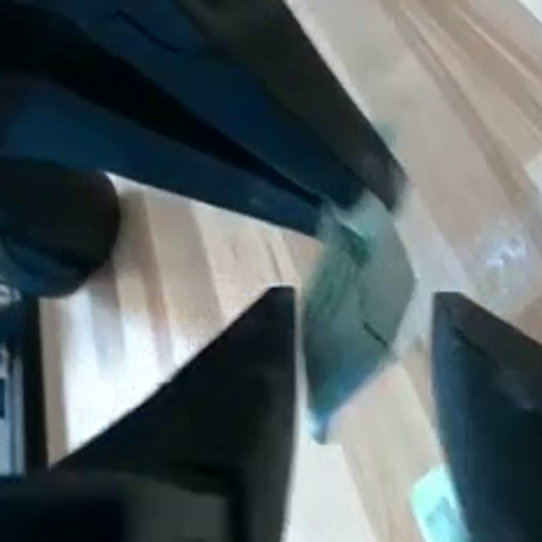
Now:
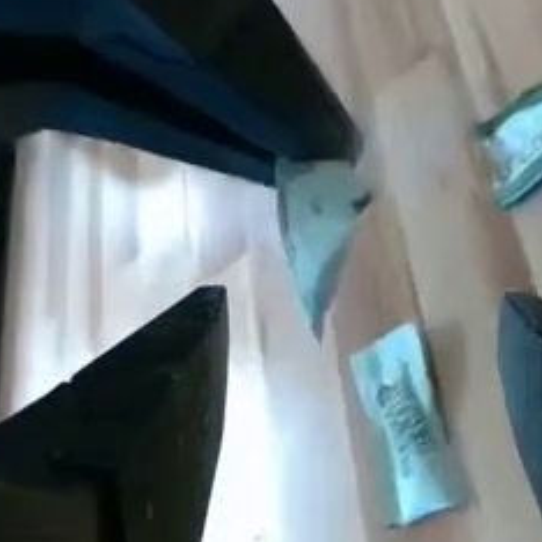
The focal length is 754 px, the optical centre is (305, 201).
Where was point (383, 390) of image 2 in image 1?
out of view
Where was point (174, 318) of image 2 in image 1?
on the gripper
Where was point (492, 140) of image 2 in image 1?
out of view
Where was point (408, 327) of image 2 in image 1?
out of view
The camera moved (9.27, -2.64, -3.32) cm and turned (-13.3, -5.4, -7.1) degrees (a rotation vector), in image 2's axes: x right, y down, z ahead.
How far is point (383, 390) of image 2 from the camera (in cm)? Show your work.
In image 1: out of view, so can't triangulate
Depth by eye ≈ 26.4 cm
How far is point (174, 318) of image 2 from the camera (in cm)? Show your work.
In image 1: it moves with the camera, so can't triangulate
Depth by eye ≈ 9.7 cm
